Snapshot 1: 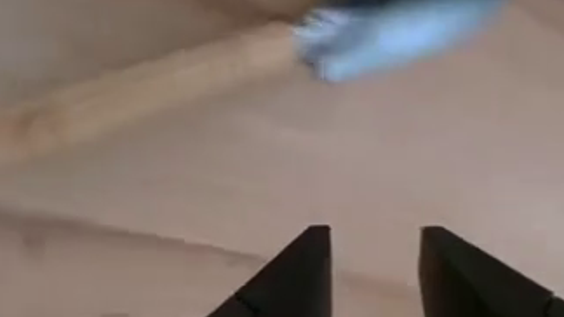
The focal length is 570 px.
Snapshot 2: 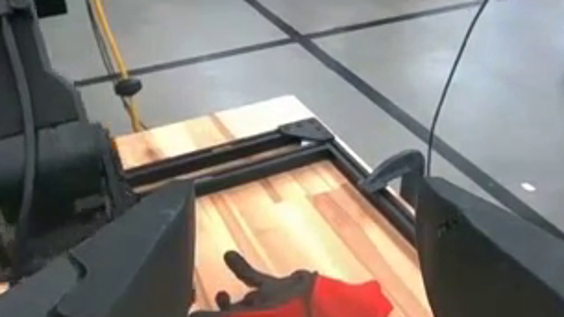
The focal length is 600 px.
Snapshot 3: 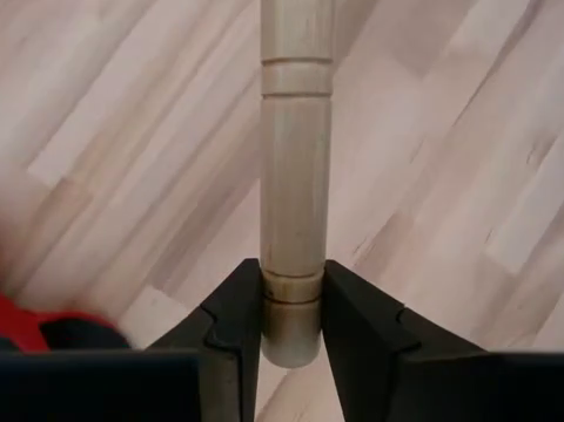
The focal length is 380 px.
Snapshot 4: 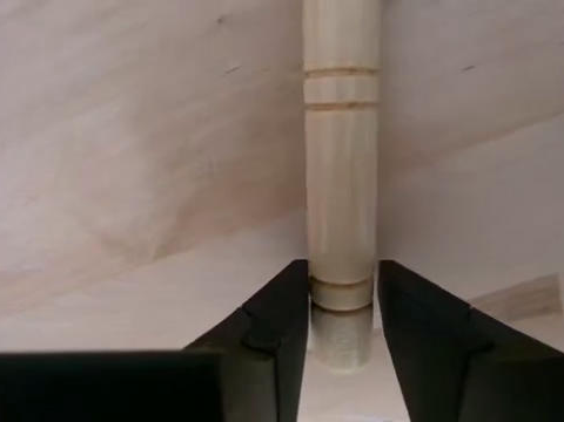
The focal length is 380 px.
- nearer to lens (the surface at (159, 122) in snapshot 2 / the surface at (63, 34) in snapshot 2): the surface at (159, 122) in snapshot 2
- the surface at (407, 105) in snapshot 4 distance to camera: 9.9 centimetres
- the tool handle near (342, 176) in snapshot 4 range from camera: 8.8 centimetres
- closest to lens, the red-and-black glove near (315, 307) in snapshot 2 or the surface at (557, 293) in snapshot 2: the surface at (557, 293) in snapshot 2
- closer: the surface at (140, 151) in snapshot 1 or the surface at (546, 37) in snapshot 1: the surface at (140, 151) in snapshot 1
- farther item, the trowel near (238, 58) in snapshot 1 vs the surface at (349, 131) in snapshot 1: the surface at (349, 131) in snapshot 1
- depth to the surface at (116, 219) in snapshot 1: 18.2 centimetres
